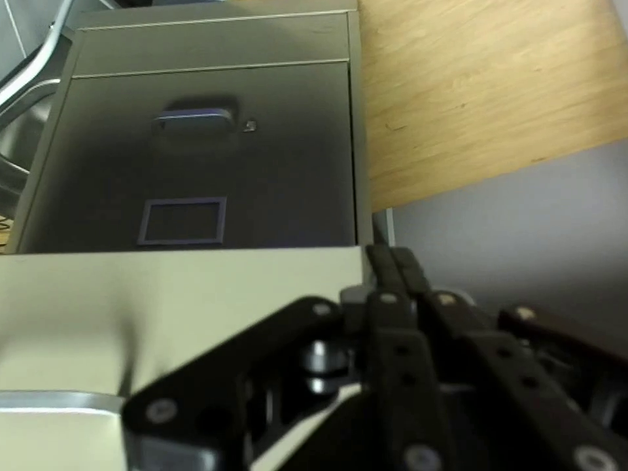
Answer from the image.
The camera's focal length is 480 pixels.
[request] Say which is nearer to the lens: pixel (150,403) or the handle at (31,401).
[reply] Pixel (150,403).
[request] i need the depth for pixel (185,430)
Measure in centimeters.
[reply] 8.3 cm.
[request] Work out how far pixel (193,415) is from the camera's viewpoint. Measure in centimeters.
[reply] 8.5 cm.
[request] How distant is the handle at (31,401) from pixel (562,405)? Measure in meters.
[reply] 0.248 m.
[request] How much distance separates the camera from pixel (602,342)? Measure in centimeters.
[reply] 11.1 cm.
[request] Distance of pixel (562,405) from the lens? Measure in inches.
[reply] 3.2 in.
